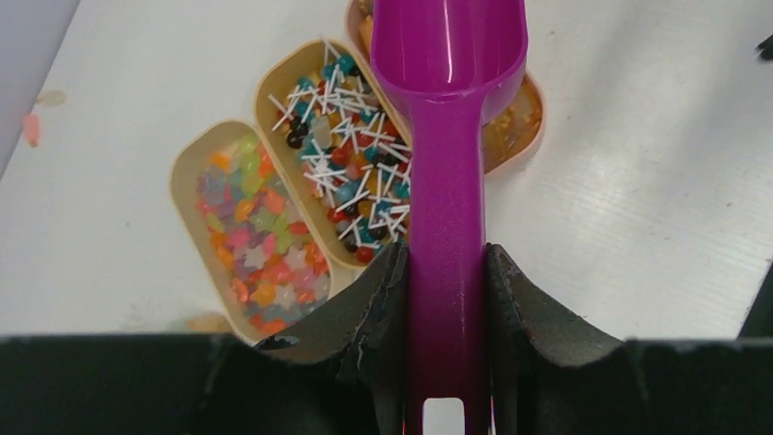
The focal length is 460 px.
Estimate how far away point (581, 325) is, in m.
0.084
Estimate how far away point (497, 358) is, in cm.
10.3
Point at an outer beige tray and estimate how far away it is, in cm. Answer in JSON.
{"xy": [221, 135], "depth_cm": 40.9}
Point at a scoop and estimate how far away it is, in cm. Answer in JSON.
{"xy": [450, 29], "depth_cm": 17.9}
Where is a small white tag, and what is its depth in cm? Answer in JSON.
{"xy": [444, 409], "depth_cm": 11.5}
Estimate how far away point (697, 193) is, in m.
0.345
